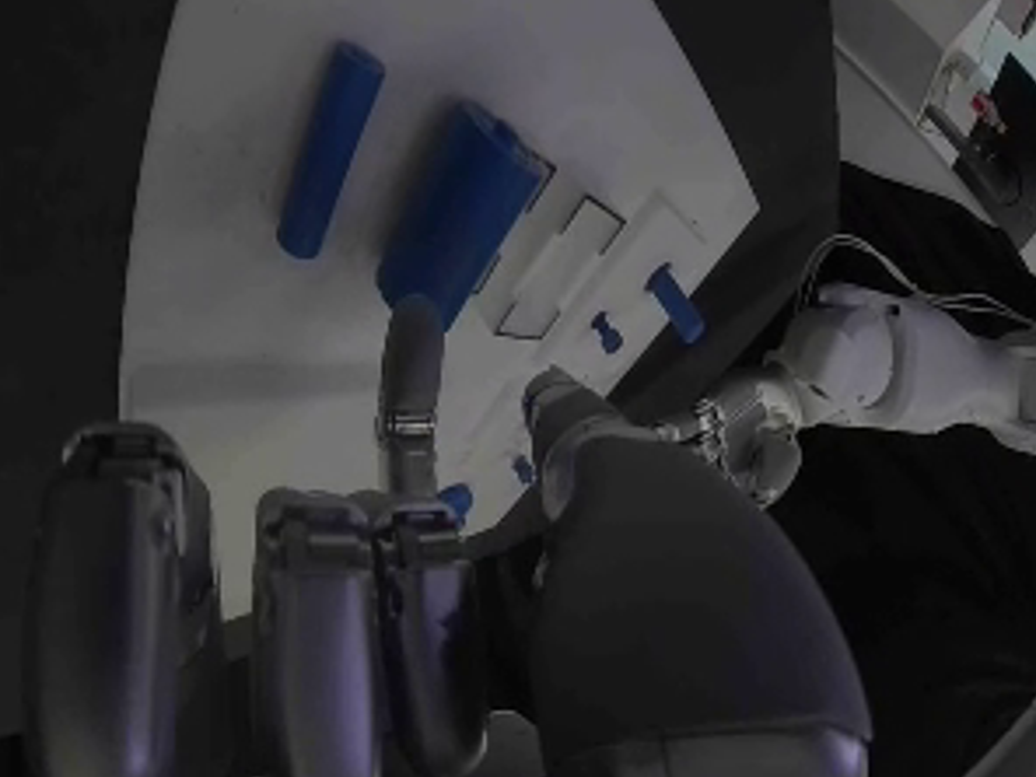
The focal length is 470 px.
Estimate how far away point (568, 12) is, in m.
0.127
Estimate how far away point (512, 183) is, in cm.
13.1
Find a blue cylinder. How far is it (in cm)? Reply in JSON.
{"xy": [355, 78], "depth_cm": 9.8}
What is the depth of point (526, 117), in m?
0.151
